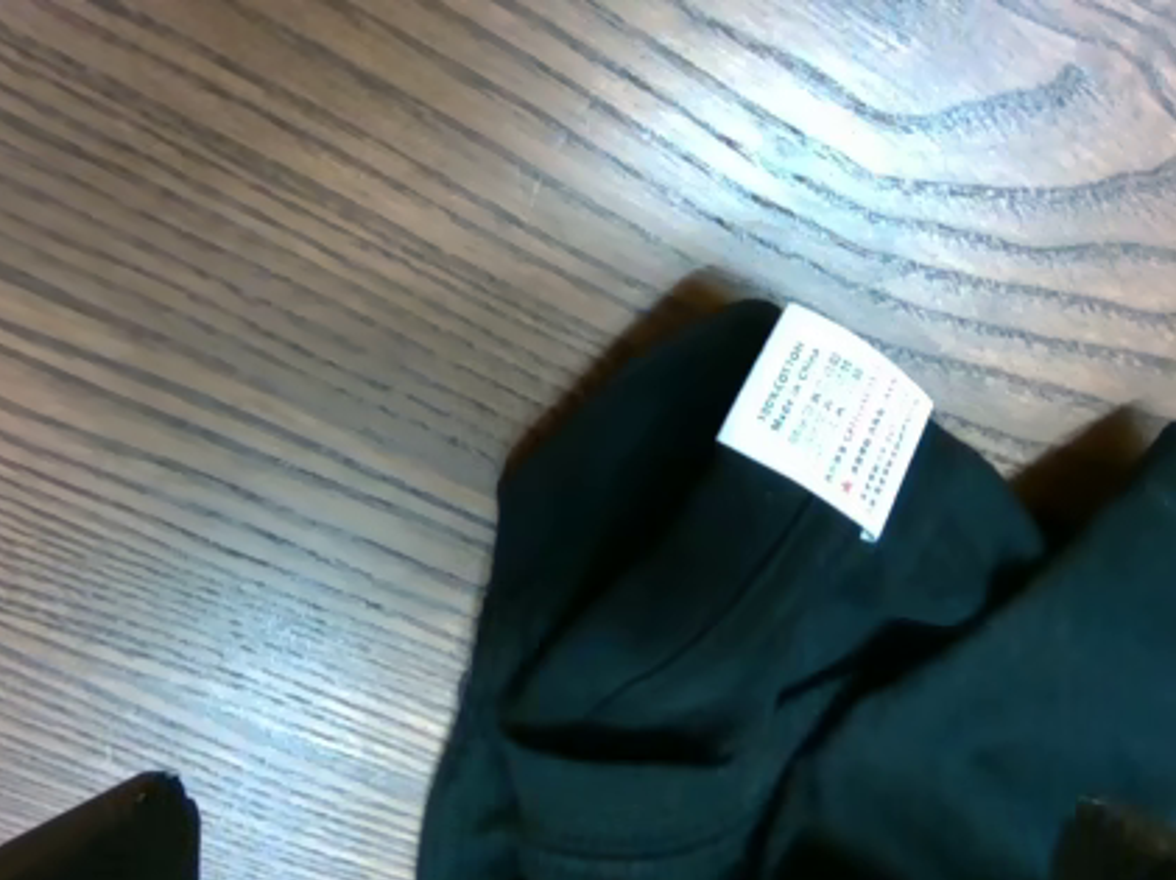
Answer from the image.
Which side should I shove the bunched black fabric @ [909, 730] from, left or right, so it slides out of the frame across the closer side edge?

left

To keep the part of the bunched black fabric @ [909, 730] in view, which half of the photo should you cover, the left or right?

left

